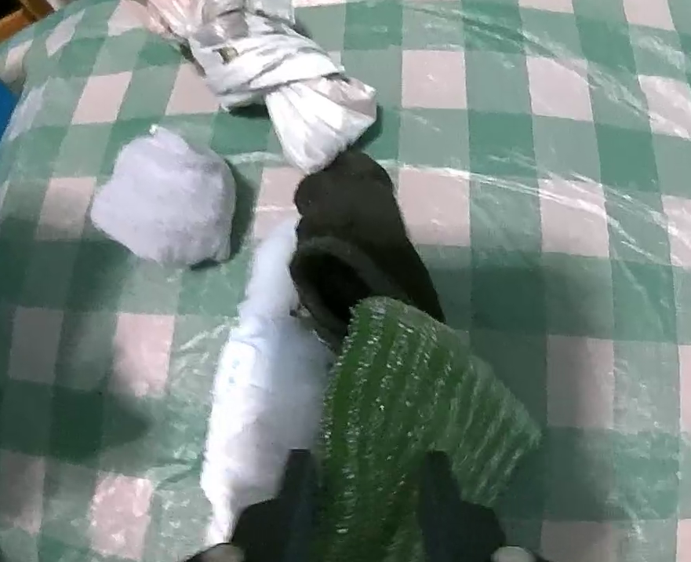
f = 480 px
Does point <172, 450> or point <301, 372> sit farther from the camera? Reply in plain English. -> Looking at point <172, 450> and point <301, 372>, the one further back is point <172, 450>.
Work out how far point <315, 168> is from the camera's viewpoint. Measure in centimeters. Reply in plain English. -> Looking through the camera, point <315, 168> is about 19.9 centimeters away.
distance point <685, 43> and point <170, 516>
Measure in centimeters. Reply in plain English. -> Between point <685, 43> and point <170, 516>, the distance is 33.7 centimeters.
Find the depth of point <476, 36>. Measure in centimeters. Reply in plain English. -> The distance from the camera to point <476, 36> is 21.4 centimeters.
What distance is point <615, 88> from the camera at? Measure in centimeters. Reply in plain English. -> The camera sees point <615, 88> at a depth of 19.7 centimeters.
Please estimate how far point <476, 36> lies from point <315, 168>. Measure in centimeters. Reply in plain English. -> A string stretched from point <476, 36> to point <315, 168> would measure 10.9 centimeters.
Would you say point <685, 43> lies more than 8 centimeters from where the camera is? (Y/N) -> Y
